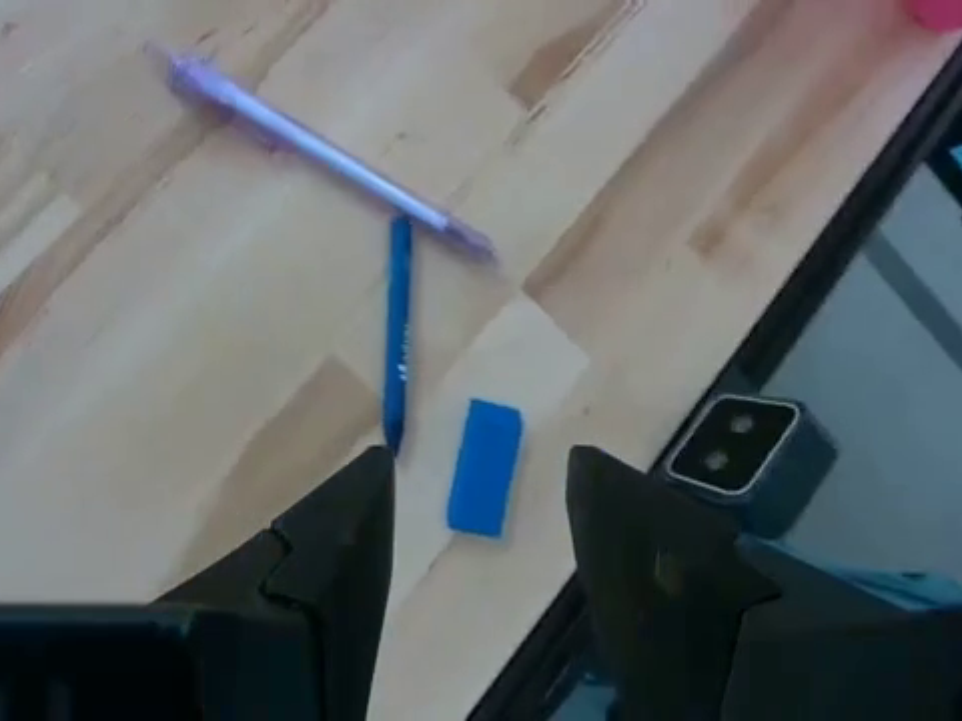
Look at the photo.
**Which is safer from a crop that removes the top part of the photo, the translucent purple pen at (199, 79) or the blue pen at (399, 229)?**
The blue pen.

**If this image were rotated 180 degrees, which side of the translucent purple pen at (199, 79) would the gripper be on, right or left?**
Left.

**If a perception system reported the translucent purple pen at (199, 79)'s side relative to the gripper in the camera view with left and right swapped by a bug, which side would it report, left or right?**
Right.

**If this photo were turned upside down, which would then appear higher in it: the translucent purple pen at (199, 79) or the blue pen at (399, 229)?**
The blue pen.

